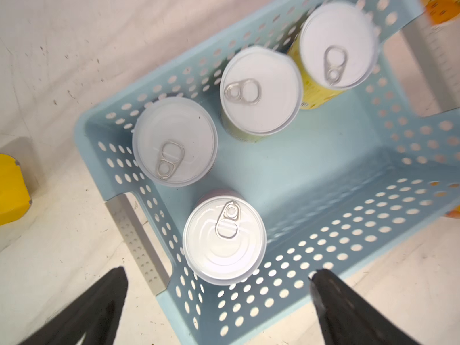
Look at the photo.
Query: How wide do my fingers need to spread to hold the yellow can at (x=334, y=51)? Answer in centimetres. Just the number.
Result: 7.8
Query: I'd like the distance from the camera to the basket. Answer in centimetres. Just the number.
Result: 24.1
